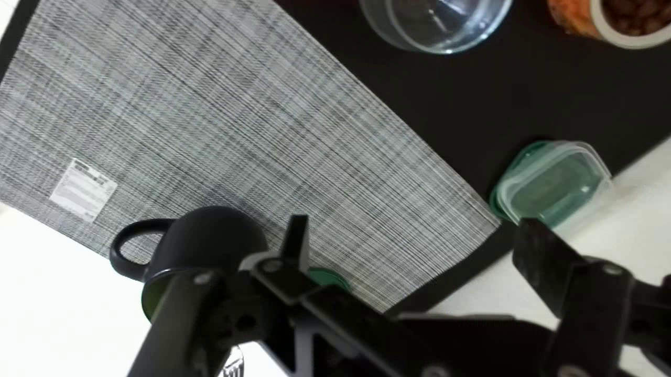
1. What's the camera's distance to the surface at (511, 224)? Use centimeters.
It's 41.6 cm away.
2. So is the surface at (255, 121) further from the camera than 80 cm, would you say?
No.
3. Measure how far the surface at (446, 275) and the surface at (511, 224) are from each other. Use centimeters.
I'd say 9.4 cm.
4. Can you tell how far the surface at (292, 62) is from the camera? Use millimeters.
The surface at (292, 62) sits about 330 mm away.
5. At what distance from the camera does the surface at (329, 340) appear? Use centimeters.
Somewhere near 8.6 cm.
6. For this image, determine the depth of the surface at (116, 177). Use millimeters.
378 mm or so.
